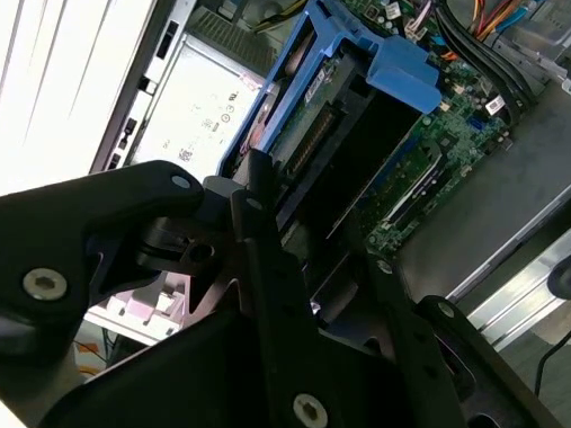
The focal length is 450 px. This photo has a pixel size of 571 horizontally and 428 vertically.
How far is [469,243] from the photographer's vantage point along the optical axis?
446mm

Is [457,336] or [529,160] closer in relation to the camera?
[457,336]

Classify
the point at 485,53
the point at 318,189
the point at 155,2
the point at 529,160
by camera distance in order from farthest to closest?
the point at 529,160 > the point at 485,53 > the point at 155,2 > the point at 318,189

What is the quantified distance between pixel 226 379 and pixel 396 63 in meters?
0.088

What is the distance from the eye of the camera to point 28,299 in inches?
2.46

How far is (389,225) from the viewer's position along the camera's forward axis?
0.546 meters

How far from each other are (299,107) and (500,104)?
1.054ft

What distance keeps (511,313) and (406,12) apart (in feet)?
1.507

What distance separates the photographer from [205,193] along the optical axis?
0.380 feet

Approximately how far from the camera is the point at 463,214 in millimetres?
487

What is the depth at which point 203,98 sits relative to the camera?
0.331 meters

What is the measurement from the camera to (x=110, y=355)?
60.88 inches

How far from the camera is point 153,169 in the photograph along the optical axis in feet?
0.350

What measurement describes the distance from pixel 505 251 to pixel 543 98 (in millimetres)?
188

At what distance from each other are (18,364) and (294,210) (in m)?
0.086

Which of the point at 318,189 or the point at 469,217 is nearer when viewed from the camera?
the point at 318,189

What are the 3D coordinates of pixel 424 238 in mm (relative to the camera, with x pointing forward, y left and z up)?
(536, -163, -29)

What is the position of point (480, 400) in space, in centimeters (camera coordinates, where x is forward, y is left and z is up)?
(10.0, -4.3, -4.2)

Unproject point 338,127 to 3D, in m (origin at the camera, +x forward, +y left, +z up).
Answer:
(0.126, -0.015, 0.024)

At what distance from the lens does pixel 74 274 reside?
2.76 inches

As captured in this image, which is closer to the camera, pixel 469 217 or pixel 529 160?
pixel 529 160

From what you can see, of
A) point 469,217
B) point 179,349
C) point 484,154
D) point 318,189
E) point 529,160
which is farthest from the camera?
point 484,154

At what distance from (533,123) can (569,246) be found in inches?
8.61
